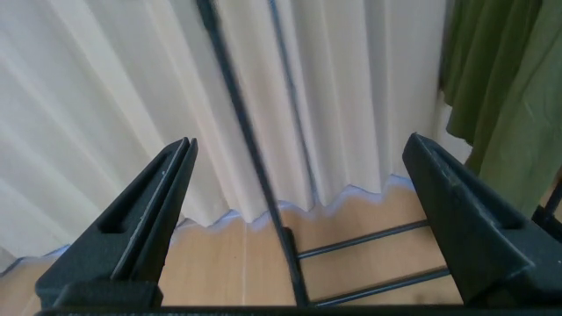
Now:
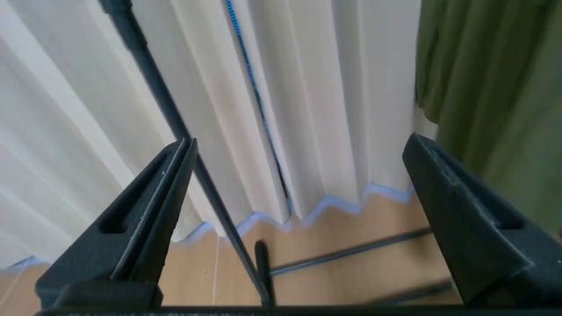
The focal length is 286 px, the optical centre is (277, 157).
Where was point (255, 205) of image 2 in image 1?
[282, 195]
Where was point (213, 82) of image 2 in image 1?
[253, 72]
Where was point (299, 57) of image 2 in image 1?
[331, 49]
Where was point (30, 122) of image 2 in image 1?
[84, 111]
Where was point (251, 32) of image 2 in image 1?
[291, 25]
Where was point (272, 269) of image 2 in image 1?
[300, 253]
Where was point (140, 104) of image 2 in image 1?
[186, 93]
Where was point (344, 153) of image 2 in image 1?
[369, 140]
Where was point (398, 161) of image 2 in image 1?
hidden
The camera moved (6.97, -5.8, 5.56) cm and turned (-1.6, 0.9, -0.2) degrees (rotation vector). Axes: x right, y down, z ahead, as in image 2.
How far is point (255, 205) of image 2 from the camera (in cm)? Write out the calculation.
Match in image 1: (282, 195)
Lens distortion: small
Without the rotation = (282, 195) rotated by (1.6, -0.9, 0.2) degrees = (277, 187)
Shift in x = 277 - 255 = 22 px
Pixels from centre = 277 - 277 = 0 px
Depth = (focal length * move right - pixels from centre * move ahead) / shift = (286 * 6.97 - 0 * 5.56) / 22 = (1993.42 - 0) / 22 = 1993.42 / 22 = 90.6 cm
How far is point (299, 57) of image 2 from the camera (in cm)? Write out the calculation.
Match in image 1: (331, 49)
Lens distortion: small
Without the rotation = (331, 49) rotated by (1.6, -0.9, 0.2) degrees = (327, 40)
Shift in x = 327 - 299 = 28 px
Pixels from centre = 327 - 277 = 50 px
Depth = (focal length * move right - pixels from centre * move ahead) / shift = (286 * 6.97 - 50 * 5.56) / 28 = (1993.42 - 278) / 28 = 1715.42 / 28 = 61.3 cm
